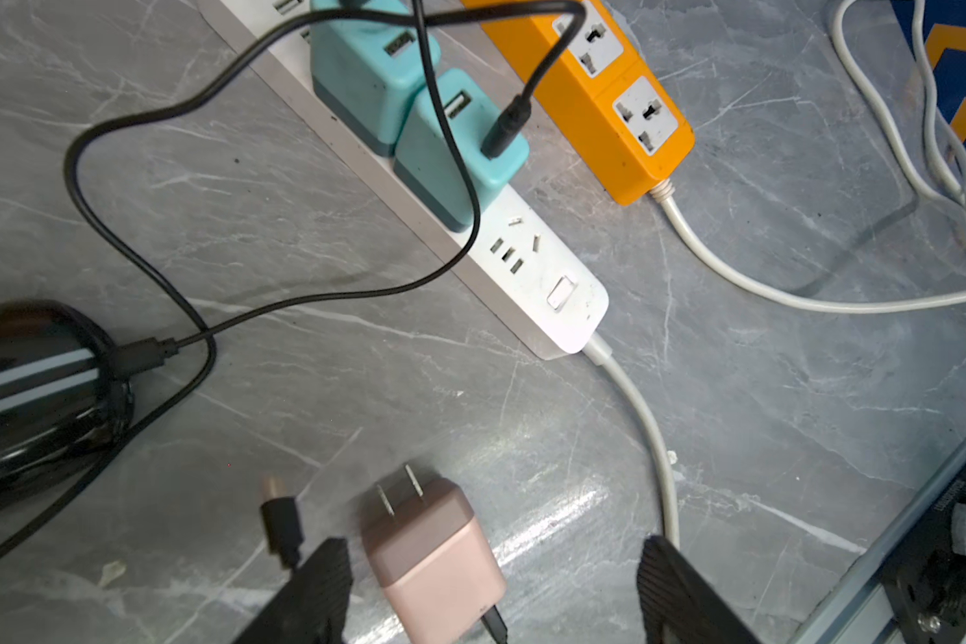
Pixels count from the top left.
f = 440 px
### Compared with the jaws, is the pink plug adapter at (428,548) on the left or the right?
Left

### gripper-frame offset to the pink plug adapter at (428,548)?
Left 0.026 m, down 0.059 m and forward 0.046 m

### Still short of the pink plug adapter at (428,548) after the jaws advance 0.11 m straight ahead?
No

